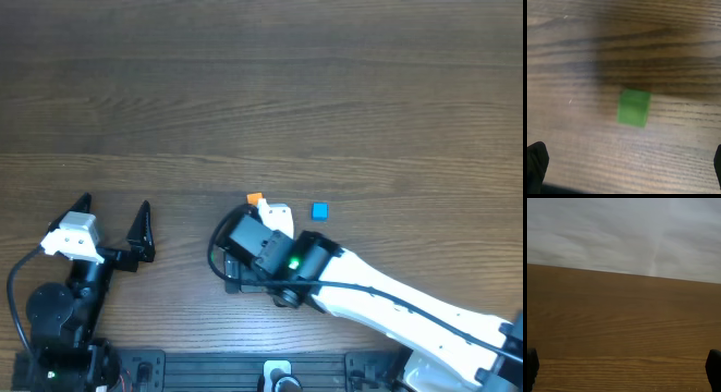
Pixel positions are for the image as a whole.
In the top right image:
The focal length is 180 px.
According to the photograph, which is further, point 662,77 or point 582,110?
point 582,110

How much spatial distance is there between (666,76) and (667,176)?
0.372ft

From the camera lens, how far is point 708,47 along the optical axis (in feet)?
0.480

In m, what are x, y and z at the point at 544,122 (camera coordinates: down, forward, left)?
(0.030, 0.209, 0.094)

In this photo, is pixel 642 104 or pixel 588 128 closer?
pixel 642 104

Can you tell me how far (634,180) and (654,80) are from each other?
12.2 centimetres

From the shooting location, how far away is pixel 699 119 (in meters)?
0.167

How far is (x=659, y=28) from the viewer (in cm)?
15.2

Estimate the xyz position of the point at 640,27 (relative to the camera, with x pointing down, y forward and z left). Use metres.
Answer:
(-0.061, 0.155, -0.015)

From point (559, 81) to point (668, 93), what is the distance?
11.3 cm

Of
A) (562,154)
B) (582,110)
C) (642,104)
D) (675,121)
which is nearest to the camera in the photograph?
(642,104)

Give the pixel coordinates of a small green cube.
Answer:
[634, 107]

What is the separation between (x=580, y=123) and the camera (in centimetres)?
19.8

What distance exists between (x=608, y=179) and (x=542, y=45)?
168mm

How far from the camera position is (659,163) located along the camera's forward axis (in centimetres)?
19.0

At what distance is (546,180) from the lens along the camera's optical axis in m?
0.237

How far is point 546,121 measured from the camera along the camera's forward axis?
0.208 metres

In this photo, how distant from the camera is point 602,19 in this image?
16.0 cm
